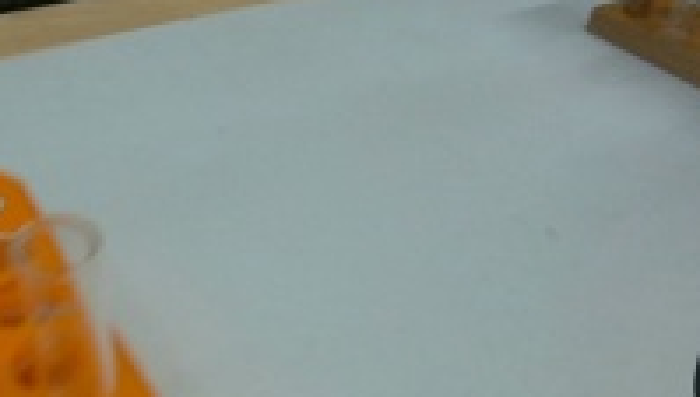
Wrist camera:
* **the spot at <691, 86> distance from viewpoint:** 43 cm
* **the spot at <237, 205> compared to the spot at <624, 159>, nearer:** the spot at <237, 205>
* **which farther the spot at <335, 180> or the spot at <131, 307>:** the spot at <335, 180>
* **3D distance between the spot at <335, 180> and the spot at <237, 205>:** 5 cm
